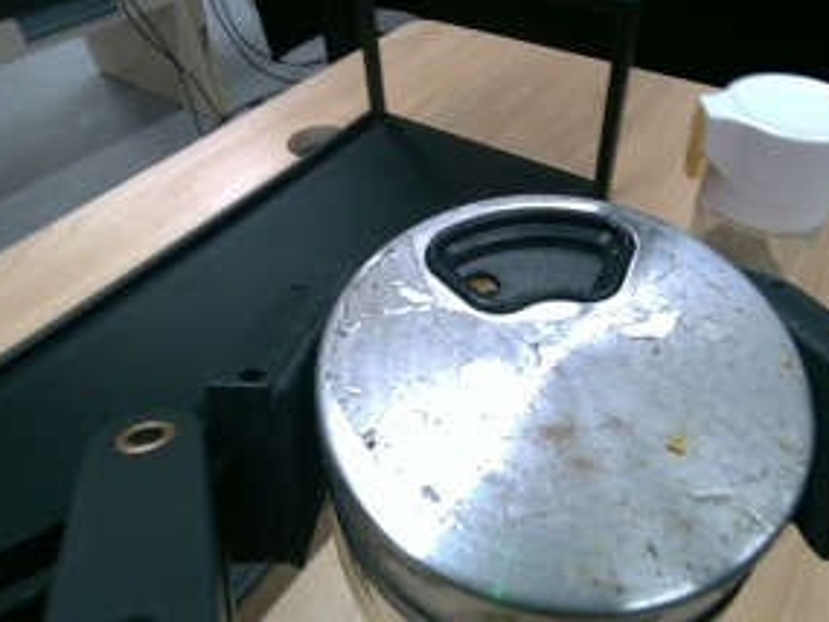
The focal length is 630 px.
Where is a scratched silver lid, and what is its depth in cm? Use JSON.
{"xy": [565, 425], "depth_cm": 6.9}
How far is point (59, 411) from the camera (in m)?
0.332
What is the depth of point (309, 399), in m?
0.081
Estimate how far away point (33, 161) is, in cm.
176.4
